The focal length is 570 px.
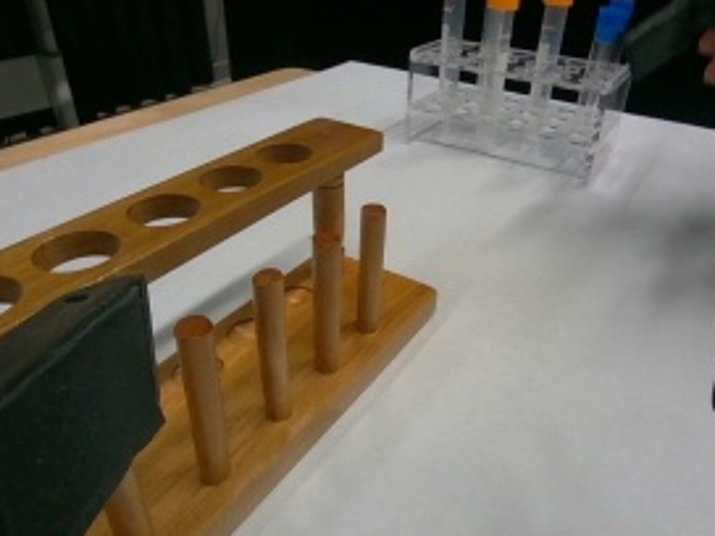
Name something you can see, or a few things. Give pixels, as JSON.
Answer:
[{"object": "clear holder", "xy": [508, 111]}]

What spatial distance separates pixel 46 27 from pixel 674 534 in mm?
1882

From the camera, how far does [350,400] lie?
0.737ft

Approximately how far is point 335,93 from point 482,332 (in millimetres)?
400

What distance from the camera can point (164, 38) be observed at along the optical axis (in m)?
2.440

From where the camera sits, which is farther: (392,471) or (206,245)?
(392,471)

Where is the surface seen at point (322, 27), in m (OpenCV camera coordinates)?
(-0.086, -0.590, 1.414)

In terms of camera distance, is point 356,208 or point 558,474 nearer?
point 558,474

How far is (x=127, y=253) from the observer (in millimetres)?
159

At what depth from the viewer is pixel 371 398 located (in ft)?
0.756

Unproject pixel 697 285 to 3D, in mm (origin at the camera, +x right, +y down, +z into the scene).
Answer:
(185, 9, 301)

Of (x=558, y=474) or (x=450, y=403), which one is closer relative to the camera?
(x=558, y=474)

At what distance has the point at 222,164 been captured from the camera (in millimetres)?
213

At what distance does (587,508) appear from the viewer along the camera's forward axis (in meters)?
0.187

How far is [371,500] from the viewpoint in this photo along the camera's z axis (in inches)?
7.50

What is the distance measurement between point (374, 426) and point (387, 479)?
0.081ft

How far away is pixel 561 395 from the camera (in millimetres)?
231

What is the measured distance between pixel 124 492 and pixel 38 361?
0.097 m
